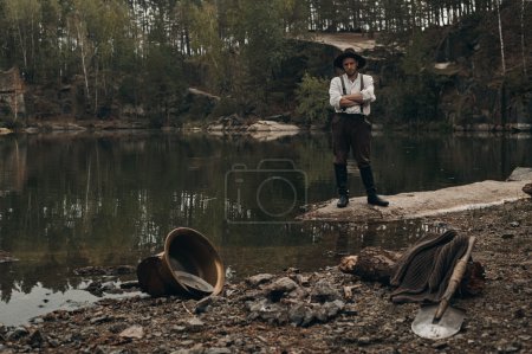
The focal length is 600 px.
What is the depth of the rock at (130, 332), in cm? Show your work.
Endpoints: (118, 333), (144, 333)
Real span ≈ 30.3 cm
Span in the image = 144 - 118 = 26 px
Depth = focal length · real span / span in the image = 600 · 30.3 / 26 = 699.2 cm
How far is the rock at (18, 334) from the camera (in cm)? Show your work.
Endpoints: (7, 339), (28, 329)
Real span ≈ 28.4 cm
Span in the image = √((28 - 7)² + (339 - 329)²) = 23 px
Depth = focal length · real span / span in the image = 600 · 28.4 / 23 = 740.9 cm
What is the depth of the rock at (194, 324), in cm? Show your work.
Endpoints: (185, 324), (204, 324)
Real span ≈ 23.4 cm
Span in the image = 204 - 185 = 19 px
Depth = focal length · real span / span in the image = 600 · 23.4 / 19 = 738.9 cm
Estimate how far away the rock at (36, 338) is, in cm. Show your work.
Endpoints: (35, 329), (35, 348)
Real span ≈ 21.3 cm
Span in the image = 348 - 329 = 19 px
Depth = focal length · real span / span in the image = 600 · 21.3 / 19 = 672.6 cm
